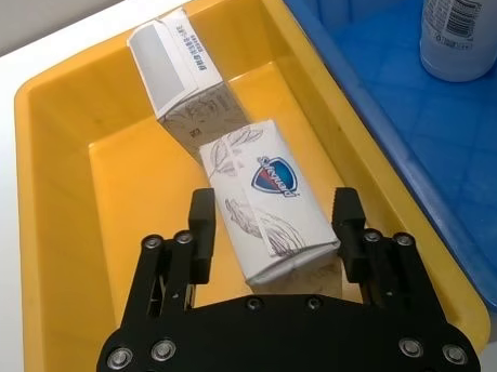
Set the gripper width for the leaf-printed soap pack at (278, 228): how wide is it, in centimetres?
3.4 cm
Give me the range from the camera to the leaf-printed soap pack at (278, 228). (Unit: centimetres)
14.8 cm
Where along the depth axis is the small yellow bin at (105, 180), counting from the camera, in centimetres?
30.9 cm
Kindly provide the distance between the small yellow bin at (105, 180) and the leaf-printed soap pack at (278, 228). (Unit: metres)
0.199 m
